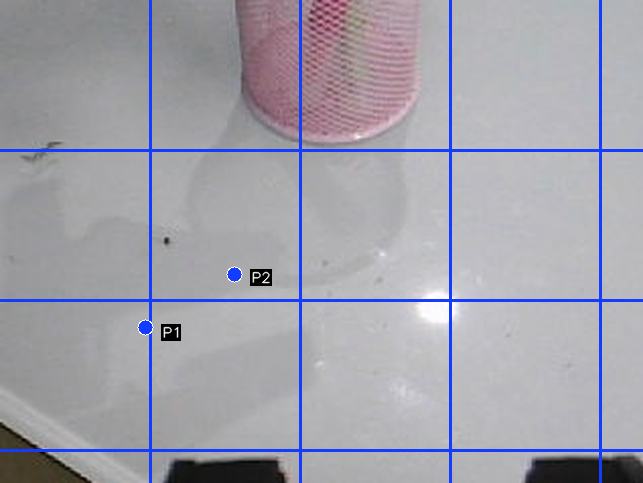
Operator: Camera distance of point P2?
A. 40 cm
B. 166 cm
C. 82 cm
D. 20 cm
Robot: A
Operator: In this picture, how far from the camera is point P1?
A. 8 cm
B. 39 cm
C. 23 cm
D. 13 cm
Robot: B
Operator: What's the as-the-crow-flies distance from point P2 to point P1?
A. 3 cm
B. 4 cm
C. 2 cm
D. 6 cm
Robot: B
